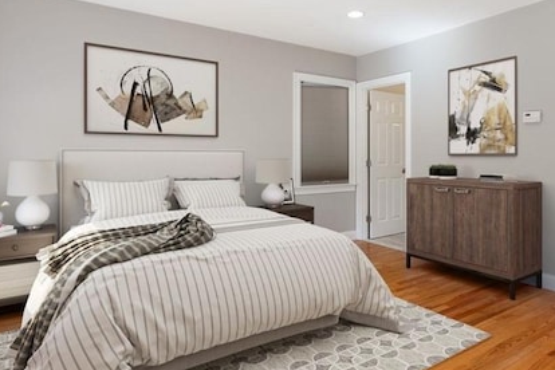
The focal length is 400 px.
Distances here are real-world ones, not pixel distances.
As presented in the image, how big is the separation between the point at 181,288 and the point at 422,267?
2.81 meters

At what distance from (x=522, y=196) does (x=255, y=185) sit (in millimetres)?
2623

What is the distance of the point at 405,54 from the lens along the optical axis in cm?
447

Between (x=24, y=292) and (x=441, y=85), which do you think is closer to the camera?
(x=24, y=292)

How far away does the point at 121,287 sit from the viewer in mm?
1877

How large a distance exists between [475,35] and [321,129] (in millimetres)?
2038

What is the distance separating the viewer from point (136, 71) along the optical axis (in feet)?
12.5

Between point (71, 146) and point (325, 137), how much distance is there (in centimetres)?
278

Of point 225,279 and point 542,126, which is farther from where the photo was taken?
point 542,126

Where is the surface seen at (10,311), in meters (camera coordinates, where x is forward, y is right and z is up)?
(3.18, -1.94, -0.92)

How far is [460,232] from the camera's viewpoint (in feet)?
11.2

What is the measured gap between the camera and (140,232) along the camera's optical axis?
2.51 metres

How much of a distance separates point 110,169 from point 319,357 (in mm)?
2464

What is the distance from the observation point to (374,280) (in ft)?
8.34

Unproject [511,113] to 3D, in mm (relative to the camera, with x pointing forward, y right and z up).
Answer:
(3435, 2153, 658)

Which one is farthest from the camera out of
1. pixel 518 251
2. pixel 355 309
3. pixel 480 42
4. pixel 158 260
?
pixel 480 42

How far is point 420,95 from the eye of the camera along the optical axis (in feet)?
14.2

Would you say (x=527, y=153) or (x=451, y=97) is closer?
(x=527, y=153)

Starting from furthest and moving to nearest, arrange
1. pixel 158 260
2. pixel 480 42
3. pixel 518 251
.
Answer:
pixel 480 42 > pixel 518 251 > pixel 158 260

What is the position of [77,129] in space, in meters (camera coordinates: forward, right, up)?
(3.61, -1.72, 0.49)

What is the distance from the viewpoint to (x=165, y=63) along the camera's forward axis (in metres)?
3.93

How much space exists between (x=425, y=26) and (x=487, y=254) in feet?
7.62

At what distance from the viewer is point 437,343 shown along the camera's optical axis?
2.37 meters
